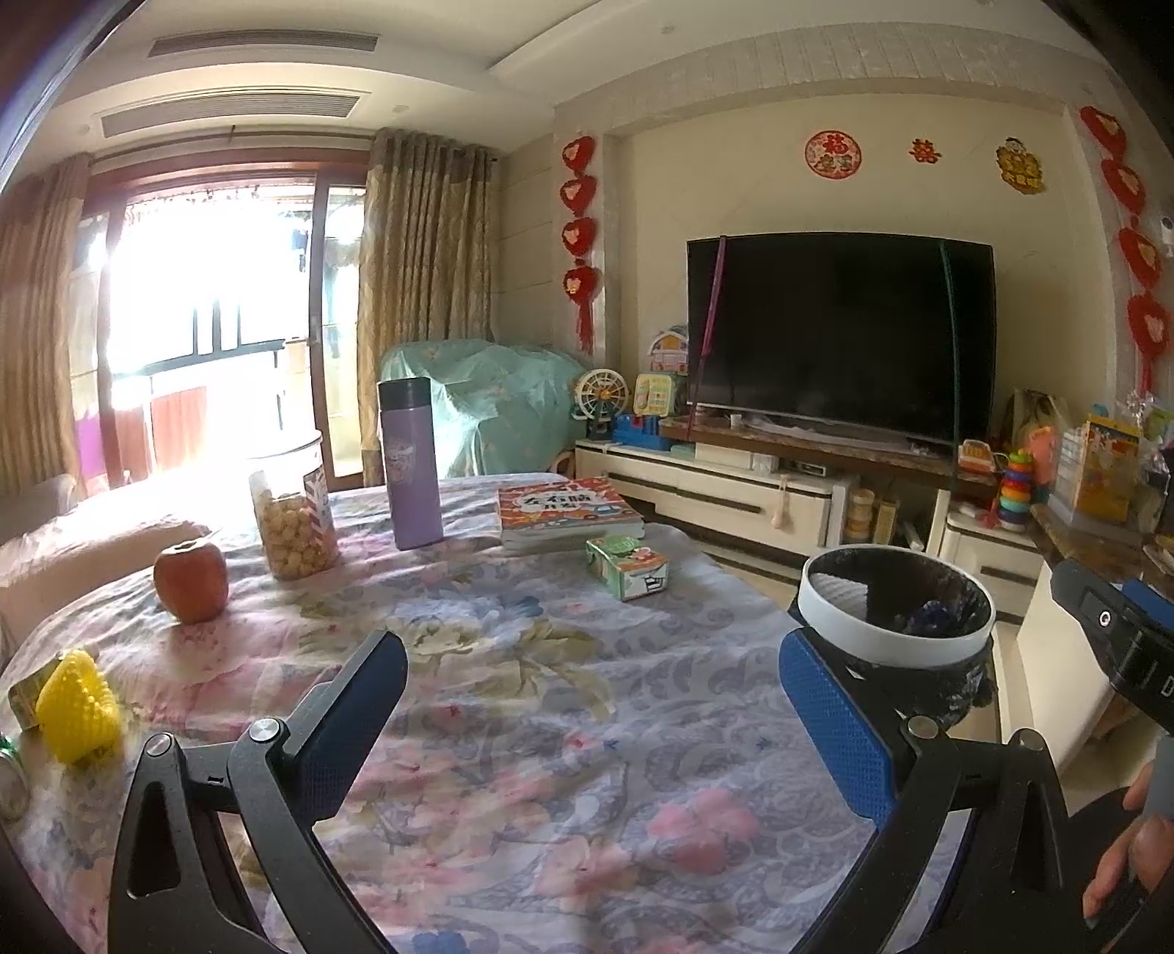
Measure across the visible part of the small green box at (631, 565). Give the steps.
Physical size ≈ 7.0 cm
Edges: (594, 572), (668, 560)
Size in pixels = √((668 - 594)² + (572 - 560)²) = 75 px
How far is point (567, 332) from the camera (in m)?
2.21
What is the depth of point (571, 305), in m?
2.14
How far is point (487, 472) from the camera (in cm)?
174.1
